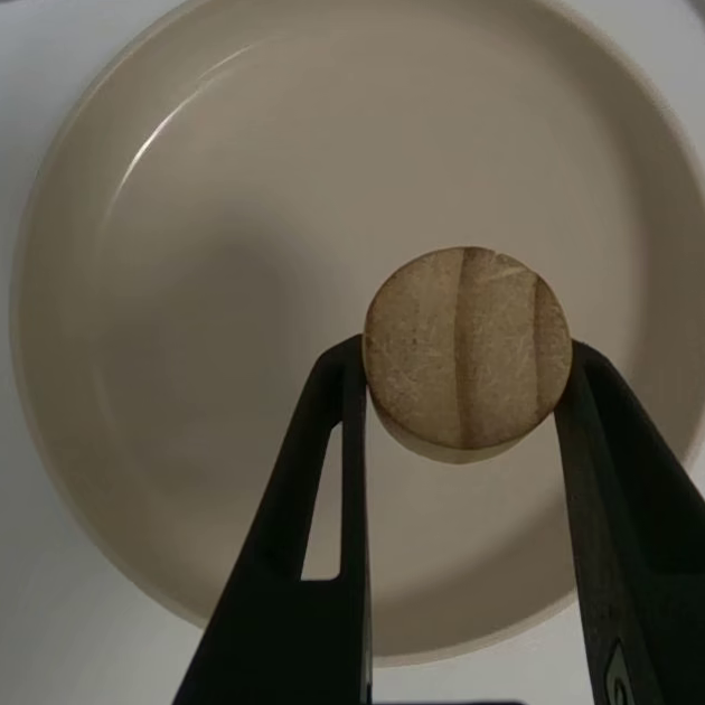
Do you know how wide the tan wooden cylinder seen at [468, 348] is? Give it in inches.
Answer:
1.2 inches
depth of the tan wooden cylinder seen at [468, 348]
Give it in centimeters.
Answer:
10.7 centimeters
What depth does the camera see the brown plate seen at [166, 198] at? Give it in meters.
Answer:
0.245 meters
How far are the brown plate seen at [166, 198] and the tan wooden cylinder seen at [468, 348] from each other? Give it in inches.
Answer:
6.8 inches
